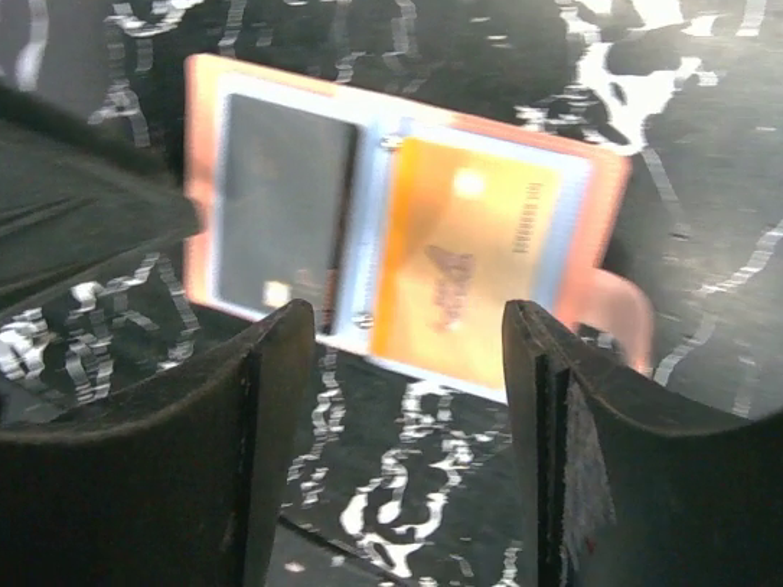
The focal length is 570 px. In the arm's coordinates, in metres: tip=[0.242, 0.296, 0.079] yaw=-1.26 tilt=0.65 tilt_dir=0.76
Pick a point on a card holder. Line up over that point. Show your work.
Card holder: at (431, 215)
Spot straight below the gripper: (463, 244)
Offset right in the image ≈ -0.013 m
Offset up in the image ≈ 0.009 m
Image right, in the arm's axes = (cos(yaw), sin(yaw)) = (cos(-1.26), sin(-1.26)) = (0.306, -0.952)
Image up, in the arm's axes = (-sin(yaw), cos(yaw)) = (0.952, 0.306)
Move = offset right · image right + offset up · image up = -0.013 · (0.306, -0.952) + 0.009 · (0.952, 0.306) = (0.005, 0.015) m
New position = tip + move = (0.242, 0.296) + (0.005, 0.015) = (0.247, 0.311) m
Distance to move = √(0.005² + 0.015²) = 0.016 m
Lined up already (within 0.02 m)? 0.016 < 0.02, so yes
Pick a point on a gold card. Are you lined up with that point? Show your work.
Gold card: at (470, 212)
Spot straight below the gripper: (463, 244)
Offset right in the image ≈ 0.002 m
Offset up in the image ≈ 0.012 m
Image right, in the arm's axes = (cos(yaw), sin(yaw)) = (cos(-1.26), sin(-1.26)) = (0.306, -0.952)
Image up, in the arm's axes = (-sin(yaw), cos(yaw)) = (0.952, 0.306)
Move = offset right · image right + offset up · image up = 0.002 · (0.306, -0.952) + 0.012 · (0.952, 0.306) = (0.012, 0.002) m
New position = tip + move = (0.242, 0.296) + (0.012, 0.002) = (0.254, 0.298) m
Distance to move = √(0.012² + 0.002²) = 0.012 m
Lined up (within 0.02 m)? 0.012 < 0.02, so yes
